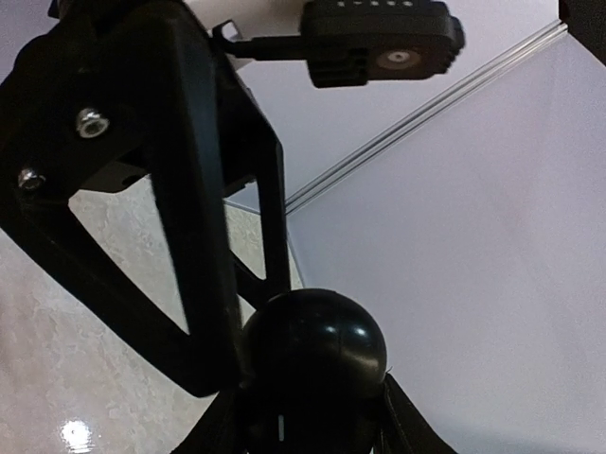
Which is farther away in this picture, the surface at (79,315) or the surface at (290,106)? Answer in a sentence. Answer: Depth comparison of the surface at (79,315) and the surface at (290,106): the farther is the surface at (290,106).
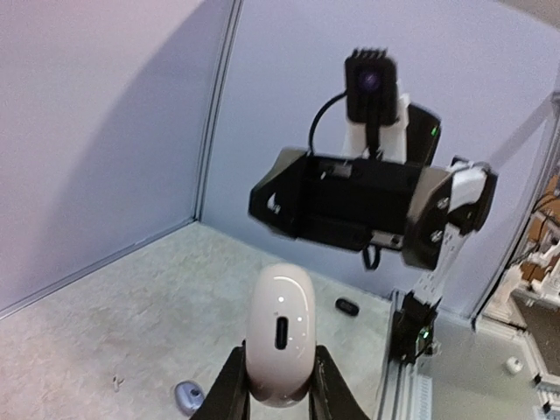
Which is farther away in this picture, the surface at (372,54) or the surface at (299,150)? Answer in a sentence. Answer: Depth comparison of the surface at (372,54) and the surface at (299,150): the farther is the surface at (299,150).
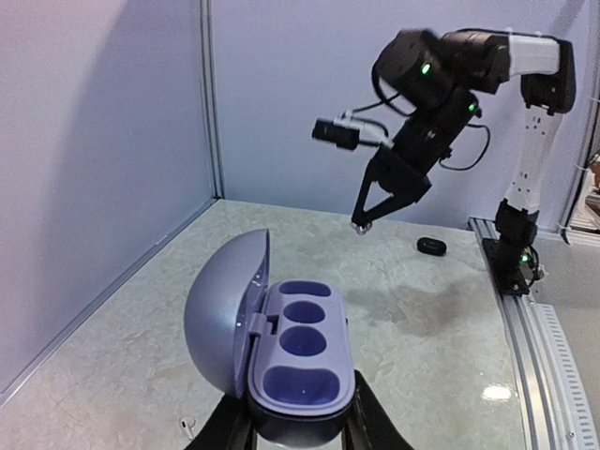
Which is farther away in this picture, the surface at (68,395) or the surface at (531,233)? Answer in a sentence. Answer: Depth comparison of the surface at (68,395) and the surface at (531,233): the farther is the surface at (531,233).
